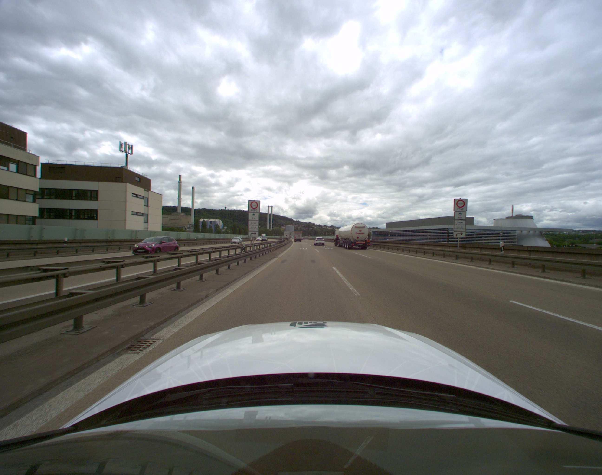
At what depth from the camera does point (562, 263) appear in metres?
8.31

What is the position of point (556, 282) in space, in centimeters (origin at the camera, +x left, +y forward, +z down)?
(-837, 751, 152)

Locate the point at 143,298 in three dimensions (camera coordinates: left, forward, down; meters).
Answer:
(3.50, 4.88, 1.34)

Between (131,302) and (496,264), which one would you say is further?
(496,264)

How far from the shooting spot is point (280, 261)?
15.2m

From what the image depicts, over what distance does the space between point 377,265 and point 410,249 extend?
10.2 meters

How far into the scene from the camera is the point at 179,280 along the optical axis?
18.3 feet

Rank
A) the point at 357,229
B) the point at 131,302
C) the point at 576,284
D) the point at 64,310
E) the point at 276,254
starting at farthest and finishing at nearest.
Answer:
1. the point at 357,229
2. the point at 276,254
3. the point at 576,284
4. the point at 131,302
5. the point at 64,310

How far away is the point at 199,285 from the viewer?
22.4 feet

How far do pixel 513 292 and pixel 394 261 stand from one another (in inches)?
332

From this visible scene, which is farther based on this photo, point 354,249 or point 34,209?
point 34,209

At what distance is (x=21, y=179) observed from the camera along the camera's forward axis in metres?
35.5

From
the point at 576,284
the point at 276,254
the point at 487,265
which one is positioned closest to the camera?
the point at 576,284

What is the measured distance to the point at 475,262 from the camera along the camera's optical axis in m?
13.0

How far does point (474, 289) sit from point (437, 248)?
34.9 feet

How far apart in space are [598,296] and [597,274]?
13.7 ft

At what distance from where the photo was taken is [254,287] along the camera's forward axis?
7.02 meters

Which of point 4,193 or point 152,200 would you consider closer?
point 4,193

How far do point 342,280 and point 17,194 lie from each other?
178ft

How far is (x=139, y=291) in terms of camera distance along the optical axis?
4.18 metres

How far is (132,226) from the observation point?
5037 cm

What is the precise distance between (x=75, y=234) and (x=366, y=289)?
24.1 m

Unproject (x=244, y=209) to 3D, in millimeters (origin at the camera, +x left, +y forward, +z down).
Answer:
(4348, 16111, -1911)
